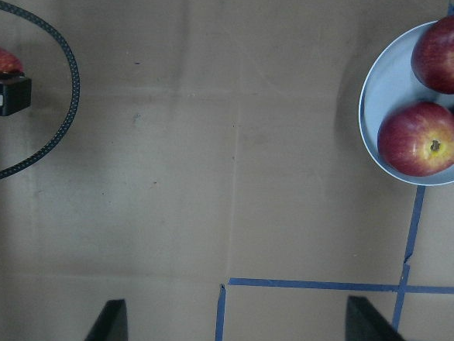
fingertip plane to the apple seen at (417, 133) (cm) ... 20.9
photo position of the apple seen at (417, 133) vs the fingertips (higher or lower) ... higher
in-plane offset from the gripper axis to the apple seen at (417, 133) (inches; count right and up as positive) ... (7.7, 3.2)
